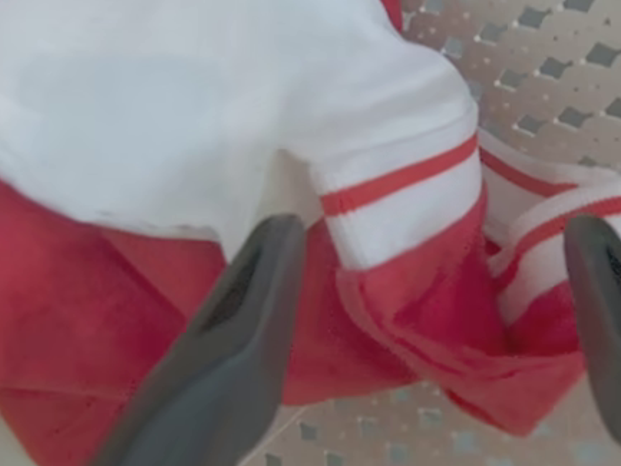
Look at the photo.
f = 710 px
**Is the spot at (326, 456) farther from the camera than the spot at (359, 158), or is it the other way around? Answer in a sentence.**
The spot at (326, 456) sits farther back.

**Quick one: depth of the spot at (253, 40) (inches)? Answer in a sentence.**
The camera is 5.5 in from the spot at (253, 40).

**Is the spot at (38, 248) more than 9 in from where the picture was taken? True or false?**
False

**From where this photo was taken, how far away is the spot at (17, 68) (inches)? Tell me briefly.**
Depth: 5.6 in.

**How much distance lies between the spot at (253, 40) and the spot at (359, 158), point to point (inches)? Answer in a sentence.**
That's roughly 1.4 in.

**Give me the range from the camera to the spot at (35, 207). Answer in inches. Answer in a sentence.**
The depth is 6.0 in.

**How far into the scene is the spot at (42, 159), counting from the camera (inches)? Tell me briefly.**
Close to 5.6 in.

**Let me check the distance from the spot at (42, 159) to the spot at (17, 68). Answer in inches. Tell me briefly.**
Estimated: 0.7 in.

